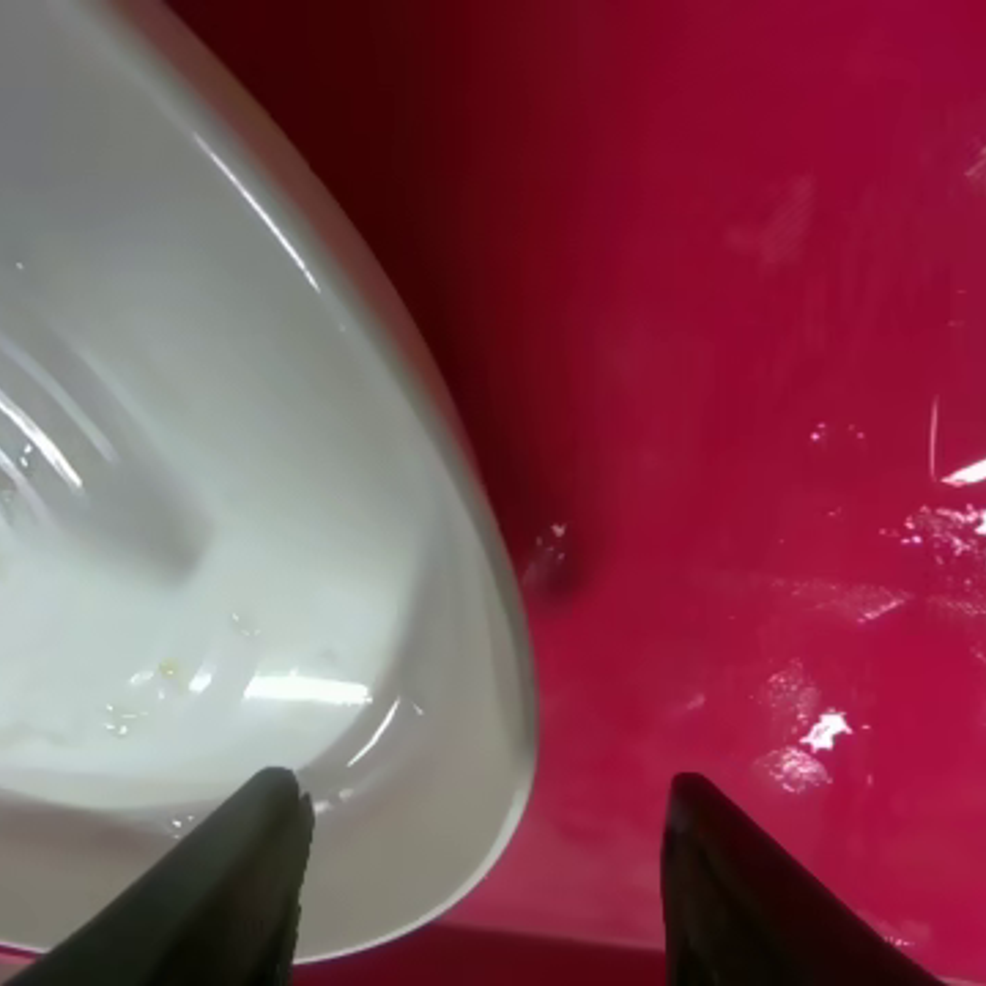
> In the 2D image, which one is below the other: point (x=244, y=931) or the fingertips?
point (x=244, y=931)
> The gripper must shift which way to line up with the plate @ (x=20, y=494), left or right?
left
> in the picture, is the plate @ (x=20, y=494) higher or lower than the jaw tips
higher
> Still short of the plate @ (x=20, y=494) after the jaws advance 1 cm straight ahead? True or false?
true
